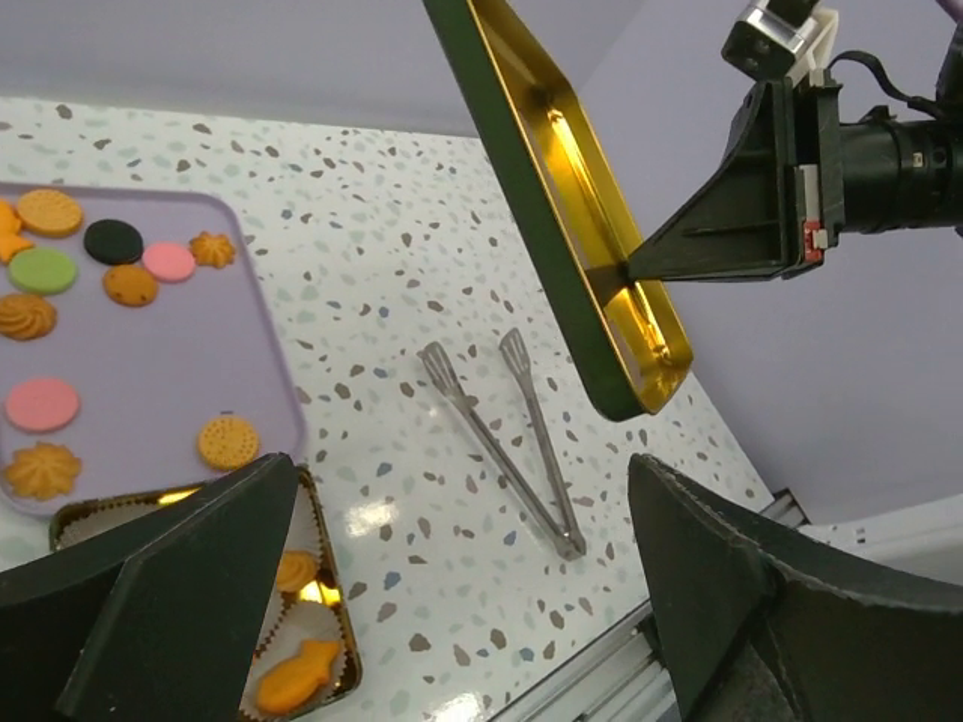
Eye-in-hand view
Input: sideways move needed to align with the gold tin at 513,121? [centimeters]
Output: Something like 1.6 centimeters right.
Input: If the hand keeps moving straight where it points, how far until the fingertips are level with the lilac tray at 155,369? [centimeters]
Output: Close to 24.8 centimeters.
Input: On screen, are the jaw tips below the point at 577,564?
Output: Nope.
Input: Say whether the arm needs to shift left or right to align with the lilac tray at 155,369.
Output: Should be left.
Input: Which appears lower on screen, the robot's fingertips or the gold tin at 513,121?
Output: The robot's fingertips are lower in the photo.
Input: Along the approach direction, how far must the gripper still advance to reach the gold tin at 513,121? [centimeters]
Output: Close to 10.0 centimeters.
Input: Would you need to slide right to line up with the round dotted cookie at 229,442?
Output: nope
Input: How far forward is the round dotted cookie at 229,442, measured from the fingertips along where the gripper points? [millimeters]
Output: 196 millimeters.
